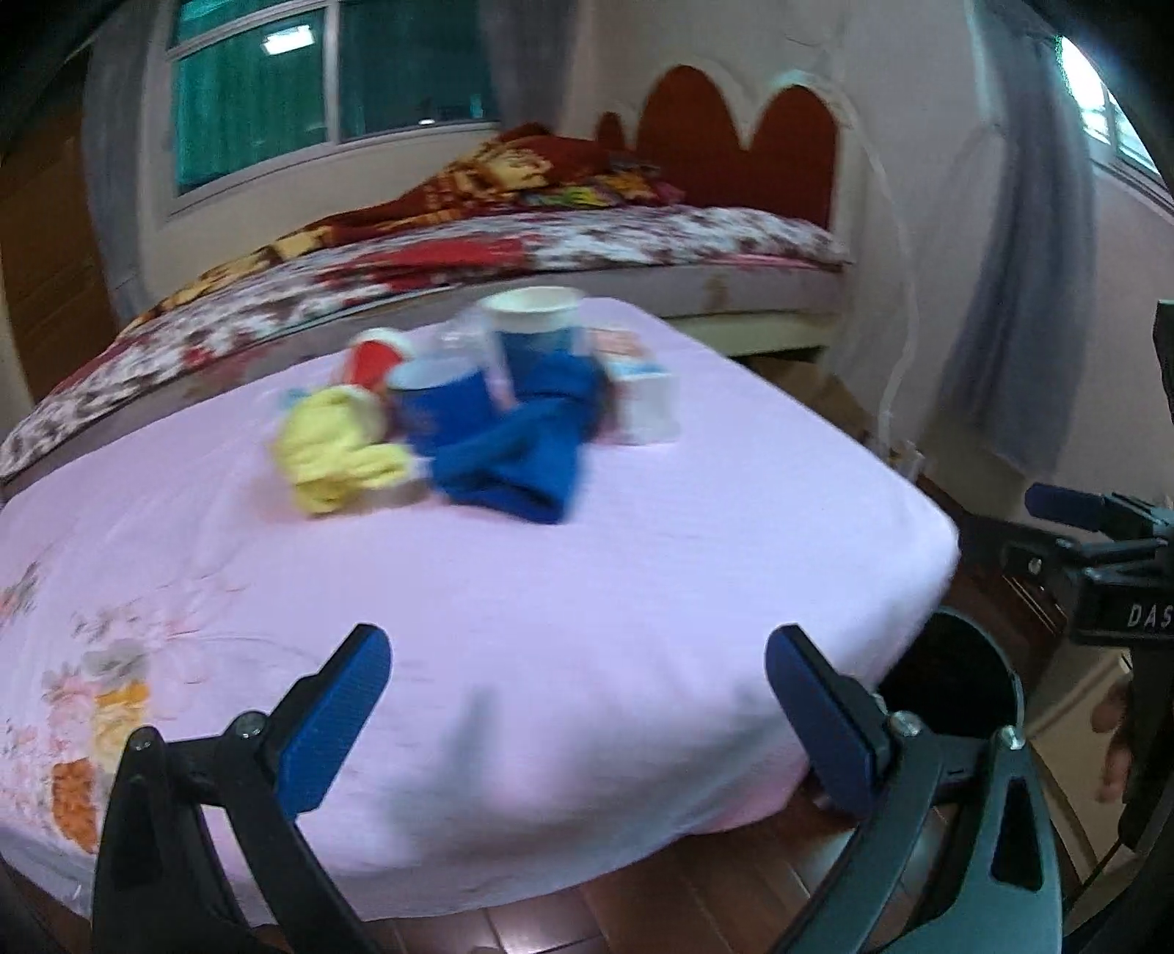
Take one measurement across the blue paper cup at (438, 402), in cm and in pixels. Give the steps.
Actual size ≈ 6.3 cm
Edge pixels: (399, 416), (487, 385)
Apparent size = √((487 − 399)² + (416 − 385)²) = 93 px
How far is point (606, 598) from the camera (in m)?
0.205
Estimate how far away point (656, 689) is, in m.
0.167
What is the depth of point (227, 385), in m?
0.488
